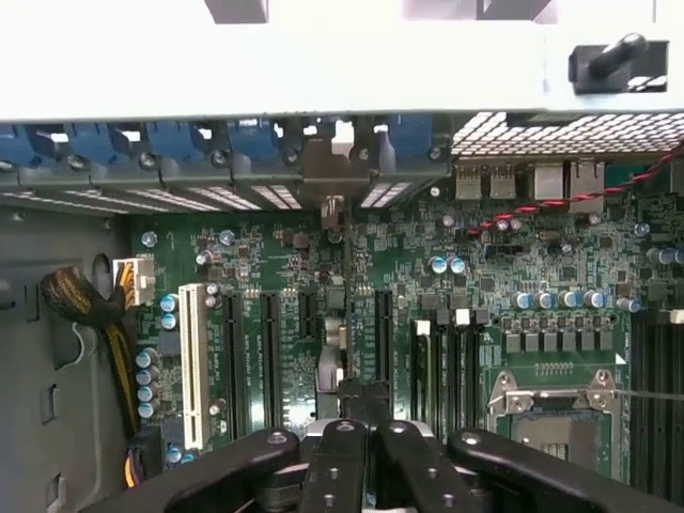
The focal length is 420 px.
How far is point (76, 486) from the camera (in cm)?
18.8
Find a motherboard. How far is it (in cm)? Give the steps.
Position in the image: (495, 328)
Opposite edges: (138, 311), (632, 326)
Size in the image = √((632 - 138)² + (326 - 311)²) = 494 px
Real size ≈ 27.5 cm
Depth = focal length × real size / size in the image = 420 × 27.5 / 494 = 23.4 cm
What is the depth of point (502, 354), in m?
0.23
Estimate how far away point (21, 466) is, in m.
0.16
